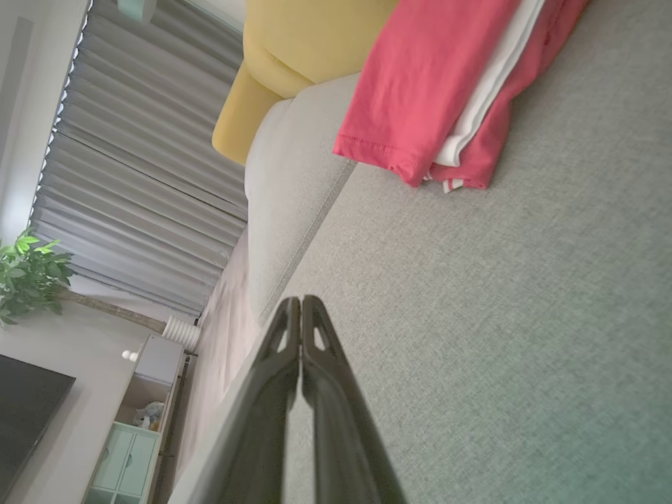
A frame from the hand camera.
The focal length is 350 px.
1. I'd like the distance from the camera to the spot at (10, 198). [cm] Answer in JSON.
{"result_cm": 306}
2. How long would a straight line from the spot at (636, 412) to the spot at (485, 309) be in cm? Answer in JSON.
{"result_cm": 7}
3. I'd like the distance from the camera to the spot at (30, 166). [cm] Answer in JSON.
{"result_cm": 302}
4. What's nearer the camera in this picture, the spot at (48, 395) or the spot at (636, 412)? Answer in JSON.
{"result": "spot at (636, 412)"}
